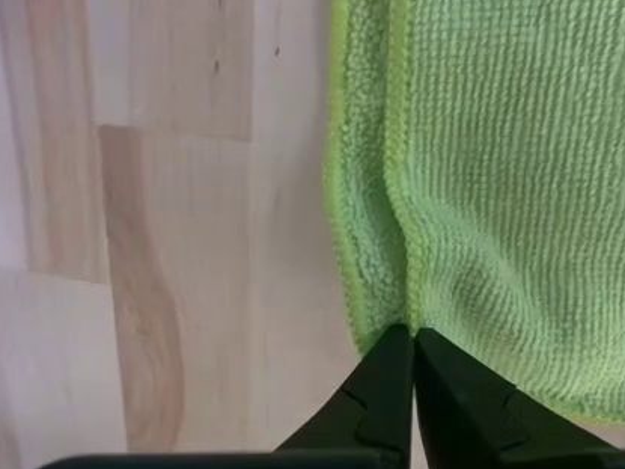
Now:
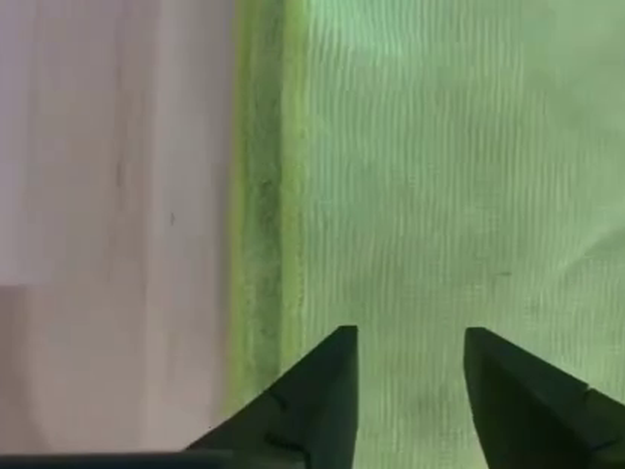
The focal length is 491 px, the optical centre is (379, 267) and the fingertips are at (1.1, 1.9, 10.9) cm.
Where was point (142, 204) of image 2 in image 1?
[243, 35]
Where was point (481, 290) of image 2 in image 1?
out of view
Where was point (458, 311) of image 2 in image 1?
[602, 171]
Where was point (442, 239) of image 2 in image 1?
[593, 78]
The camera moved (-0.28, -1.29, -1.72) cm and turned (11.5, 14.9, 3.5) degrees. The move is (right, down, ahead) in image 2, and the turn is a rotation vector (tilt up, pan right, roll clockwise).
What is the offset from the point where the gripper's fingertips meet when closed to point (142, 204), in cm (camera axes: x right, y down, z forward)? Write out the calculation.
In image 1: (243, 35)
Lens distortion: small
With the camera's turn undone = (243, 35) rotated by (-11.5, -14.9, -3.5) degrees = (95, 141)
Disparity in y = 141 − 204 = -63 px
Pixels from centre = 141 − 267 = -126 px
Depth = (focal length × move down − pixels from centre × move ahead) ÷ disparity = (491 × (-1.29) − (-126) × (-1.72)) ÷ (-63) = (-633.39 − 216.72) ÷ (-63) = -850.11 ÷ (-63) = 13.5 cm
Right of the camera = (x − centre x) × depth ÷ focal length = (142 − 379) × 13.5 ÷ 491 = -6.5 cm
Down from the camera = (y − centre y) × depth ÷ focal length = (204 − 267) × 13.5 ÷ 491 = -1.7 cm
From the fingertips = (right, down, depth) − fingertips = (-6.5, -1.7, 13.5) − (1.1, 1.9, 10.9) = (-7.6, -3.6, 2.6) cm
Would the fingertips close on that exact spot? no
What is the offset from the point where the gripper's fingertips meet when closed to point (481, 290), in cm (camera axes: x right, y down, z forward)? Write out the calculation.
In image 1: out of view, so can't triangulate
Depth ≈ 14.2 cm
Right of the camera = (x − centre x) × depth ÷ focal length = (481 − 379) × 14.2 ÷ 491 = 2.9 cm
Down from the camera = (y − centre y) × depth ÷ focal length = (290 − 267) × 14.2 ÷ 491 = 0.7 cm
From the fingertips = (right, down, depth) − fingertips = (2.9, 0.7, 14.2) − (1.1, 1.9, 10.9) = (1.8, -1.2, 3.3) cm
Would the fingertips close on that exact spot? no
